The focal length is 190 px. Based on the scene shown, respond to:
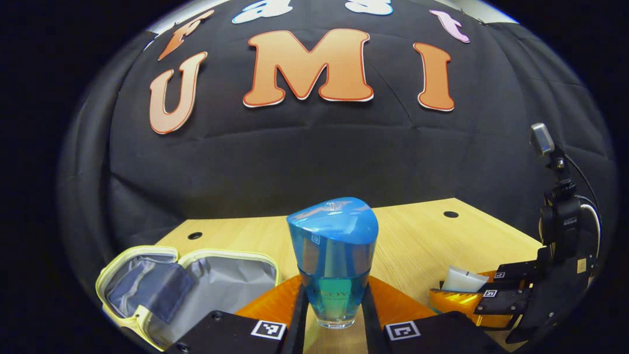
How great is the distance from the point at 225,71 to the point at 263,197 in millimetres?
519

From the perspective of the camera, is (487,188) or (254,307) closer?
(254,307)

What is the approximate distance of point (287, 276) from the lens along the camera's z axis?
1.127ft

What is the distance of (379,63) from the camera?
0.466 m

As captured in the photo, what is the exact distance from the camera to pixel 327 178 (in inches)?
23.89

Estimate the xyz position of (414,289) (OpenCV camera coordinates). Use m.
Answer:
(0.180, 0.233, 0.249)

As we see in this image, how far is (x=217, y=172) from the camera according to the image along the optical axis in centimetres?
60.5

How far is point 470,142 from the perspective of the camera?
0.527 m

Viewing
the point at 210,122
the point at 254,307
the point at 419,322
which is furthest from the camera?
the point at 210,122

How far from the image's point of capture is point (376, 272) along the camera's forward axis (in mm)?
321

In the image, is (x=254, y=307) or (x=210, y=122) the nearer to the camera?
(x=254, y=307)

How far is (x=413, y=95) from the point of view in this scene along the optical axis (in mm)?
501

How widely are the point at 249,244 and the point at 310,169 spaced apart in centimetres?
32.0

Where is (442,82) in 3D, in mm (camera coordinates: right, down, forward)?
(417, -387, 454)

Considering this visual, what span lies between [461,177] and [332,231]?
0.762 m

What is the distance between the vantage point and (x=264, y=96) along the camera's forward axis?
0.511 meters

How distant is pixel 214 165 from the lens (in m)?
0.595

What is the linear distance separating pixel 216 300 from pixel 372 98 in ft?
2.330

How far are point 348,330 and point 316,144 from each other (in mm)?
536

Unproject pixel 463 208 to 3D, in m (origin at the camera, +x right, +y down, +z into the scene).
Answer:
(0.562, 0.122, 0.537)

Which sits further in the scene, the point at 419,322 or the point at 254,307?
the point at 254,307

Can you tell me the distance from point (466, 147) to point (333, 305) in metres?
0.753

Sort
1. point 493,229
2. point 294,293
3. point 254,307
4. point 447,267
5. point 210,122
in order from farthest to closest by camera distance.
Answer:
point 210,122, point 493,229, point 447,267, point 294,293, point 254,307
